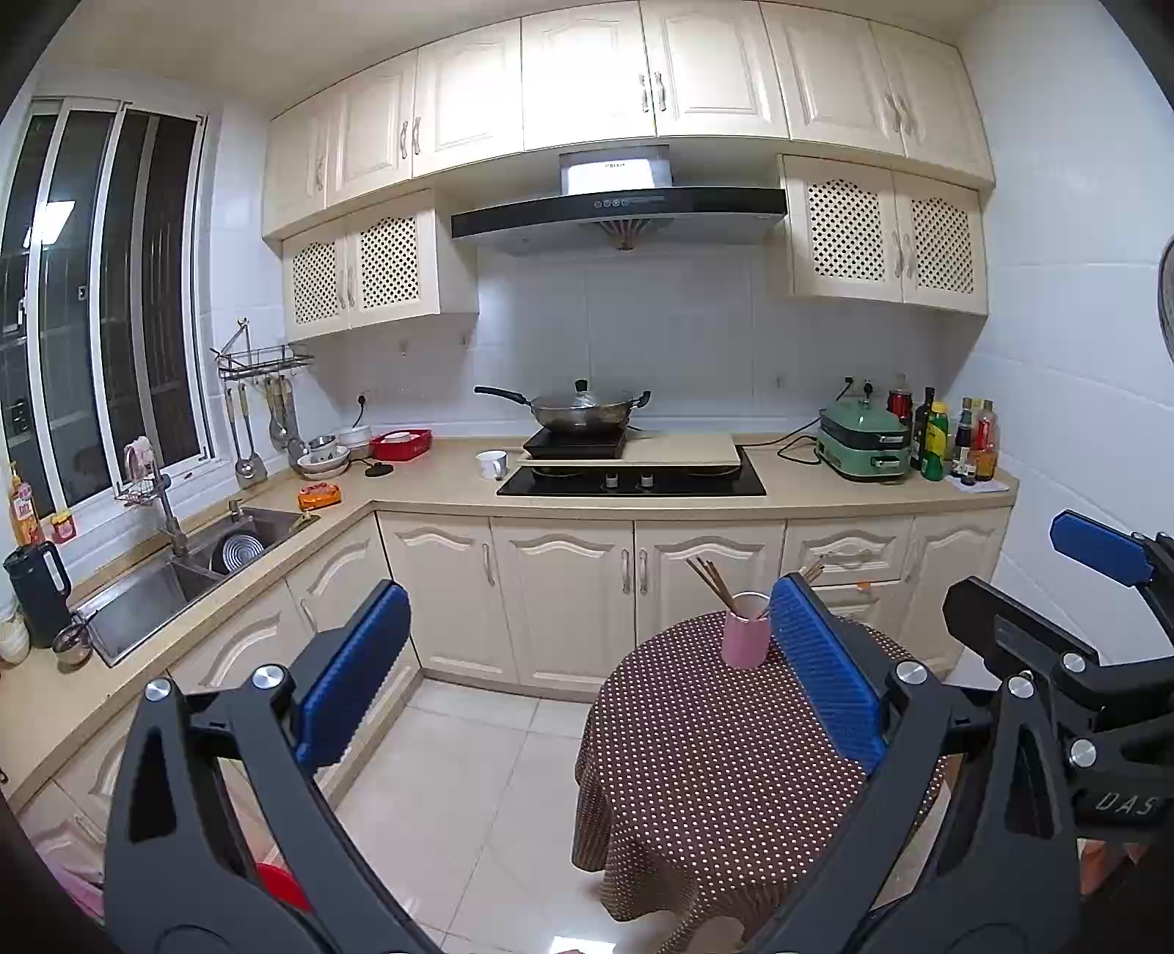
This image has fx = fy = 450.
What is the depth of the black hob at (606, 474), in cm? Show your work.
Actual size ≈ 75.1 cm
Opposite edges: (511, 477), (754, 471)
Apparent size = √((754 − 511)² + (477 − 471)²) = 243 px
Depth = focal length × actual size ÷ apparent size = 450 × 75.1 ÷ 243 = 139.1 cm
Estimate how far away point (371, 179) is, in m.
1.15
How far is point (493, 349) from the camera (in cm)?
168.4
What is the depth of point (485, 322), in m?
1.66
